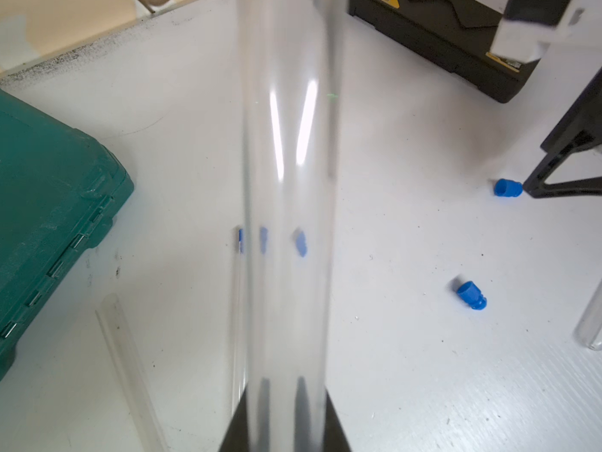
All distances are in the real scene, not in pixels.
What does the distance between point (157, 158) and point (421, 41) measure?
0.326 meters

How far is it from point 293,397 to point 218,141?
26.5cm

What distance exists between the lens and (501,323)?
0.829ft

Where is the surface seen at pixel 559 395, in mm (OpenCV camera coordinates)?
(205, 126, 236)

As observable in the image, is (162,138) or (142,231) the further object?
(162,138)

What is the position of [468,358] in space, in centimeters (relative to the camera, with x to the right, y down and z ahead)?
(13.6, 10.1, 24.1)

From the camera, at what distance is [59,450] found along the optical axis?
19.9 cm

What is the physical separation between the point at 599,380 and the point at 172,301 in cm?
35.5

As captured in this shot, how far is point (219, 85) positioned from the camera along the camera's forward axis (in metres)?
0.326

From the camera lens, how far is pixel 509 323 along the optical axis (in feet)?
0.830

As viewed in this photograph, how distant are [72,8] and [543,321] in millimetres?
581

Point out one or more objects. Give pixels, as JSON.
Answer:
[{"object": "slim clear test tube", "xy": [289, 151]}]

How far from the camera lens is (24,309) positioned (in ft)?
0.666

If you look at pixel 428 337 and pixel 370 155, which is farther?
pixel 370 155

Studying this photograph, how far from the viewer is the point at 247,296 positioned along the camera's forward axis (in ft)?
0.799

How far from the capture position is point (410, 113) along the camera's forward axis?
327 mm

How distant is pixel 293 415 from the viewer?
7.4 cm
